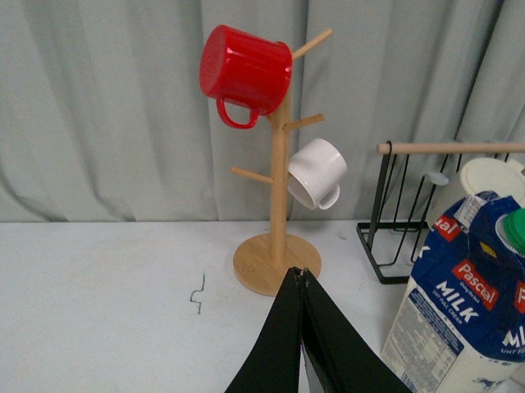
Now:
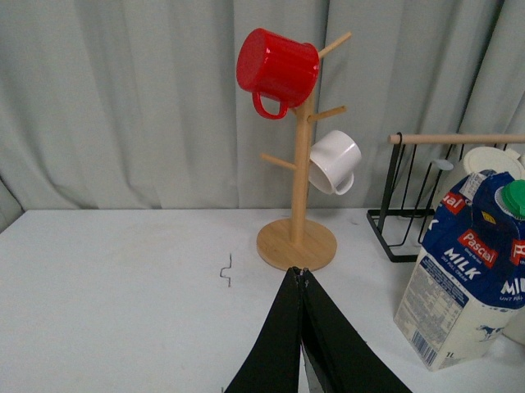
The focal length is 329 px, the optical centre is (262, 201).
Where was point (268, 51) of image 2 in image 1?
[231, 51]
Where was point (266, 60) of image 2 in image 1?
[228, 63]
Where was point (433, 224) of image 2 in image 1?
[424, 252]
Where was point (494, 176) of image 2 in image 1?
[495, 201]
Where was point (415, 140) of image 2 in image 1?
[406, 150]
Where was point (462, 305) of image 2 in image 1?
[456, 353]
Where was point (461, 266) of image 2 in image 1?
[455, 304]
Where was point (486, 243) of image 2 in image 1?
[484, 278]
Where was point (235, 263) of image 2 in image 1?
[208, 285]
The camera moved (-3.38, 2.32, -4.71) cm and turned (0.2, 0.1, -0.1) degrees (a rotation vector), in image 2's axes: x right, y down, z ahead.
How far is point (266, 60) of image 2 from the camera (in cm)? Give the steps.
In image 1: (228, 63)
Lens distortion: small
Without the rotation = (228, 63) rotated by (-0.2, -0.1, 0.1) degrees = (228, 64)
Shift in x = 228 - 266 = -38 px
Pixels from centre = 228 - 262 = -34 px
Depth = (focal length · move right - pixels from centre · move ahead) / shift = (329 · (-3.38) - (-34) · (-4.71)) / (-38) = (-1112.02 - 160.14) / (-38) = -1272.16 / (-38) = 33.5 cm
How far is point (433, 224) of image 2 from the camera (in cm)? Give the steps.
In image 1: (424, 252)
Lens distortion: small
Without the rotation = (424, 252) rotated by (-0.2, -0.1, 0.1) degrees = (423, 253)
Shift in y = 253 - 224 = 29 px
Pixels from centre = 253 - 201 = 52 px
Depth = (focal length · move down - pixels from centre · move ahead) / shift = (329 · 2.32 - 52 · (-4.71)) / 29 = (763.28 - (-244.92)) / 29 = 1008.2 / 29 = 34.8 cm
